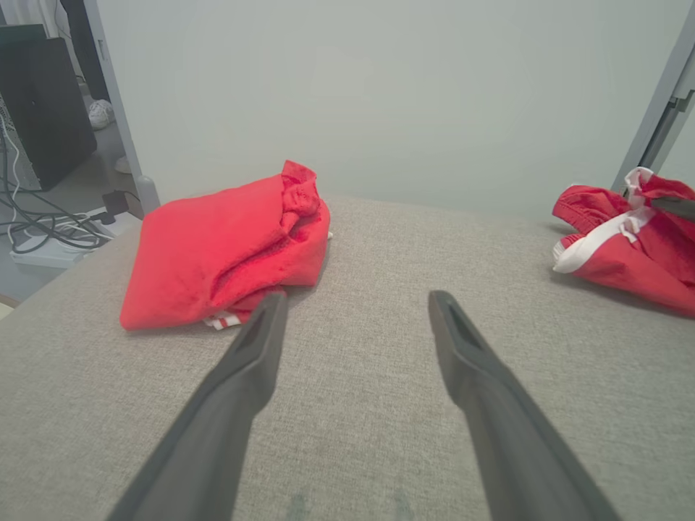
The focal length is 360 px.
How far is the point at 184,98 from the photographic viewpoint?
68.0 centimetres

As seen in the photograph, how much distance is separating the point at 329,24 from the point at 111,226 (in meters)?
0.913

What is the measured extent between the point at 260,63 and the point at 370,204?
0.381 metres

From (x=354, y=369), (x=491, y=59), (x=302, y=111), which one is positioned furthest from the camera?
(x=302, y=111)

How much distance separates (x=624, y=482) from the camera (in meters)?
0.167

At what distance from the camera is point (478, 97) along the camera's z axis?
588mm

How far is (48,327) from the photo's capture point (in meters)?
0.261

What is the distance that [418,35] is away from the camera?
1.818 ft

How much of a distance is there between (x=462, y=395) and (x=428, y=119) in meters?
0.623

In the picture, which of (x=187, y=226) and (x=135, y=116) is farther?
(x=135, y=116)

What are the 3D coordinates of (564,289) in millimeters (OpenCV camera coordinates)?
(177, 24, 286)

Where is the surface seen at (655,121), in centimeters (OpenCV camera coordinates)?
(51.7, -23.4, 55.8)

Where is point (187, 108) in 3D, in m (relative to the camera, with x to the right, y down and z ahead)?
(-0.307, -0.292, 0.690)

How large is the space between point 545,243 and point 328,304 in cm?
24.2

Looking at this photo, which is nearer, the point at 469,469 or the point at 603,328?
the point at 469,469

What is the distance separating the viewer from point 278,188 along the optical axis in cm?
30.7

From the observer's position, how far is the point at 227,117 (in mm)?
685

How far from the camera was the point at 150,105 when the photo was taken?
0.700 m

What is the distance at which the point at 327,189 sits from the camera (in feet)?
2.392

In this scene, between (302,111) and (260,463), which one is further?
(302,111)

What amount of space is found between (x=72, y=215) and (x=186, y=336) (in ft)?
3.823

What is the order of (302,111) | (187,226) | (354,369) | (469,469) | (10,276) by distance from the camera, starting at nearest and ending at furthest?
(469,469) < (354,369) < (187,226) < (302,111) < (10,276)

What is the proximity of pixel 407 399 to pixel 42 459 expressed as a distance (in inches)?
7.56
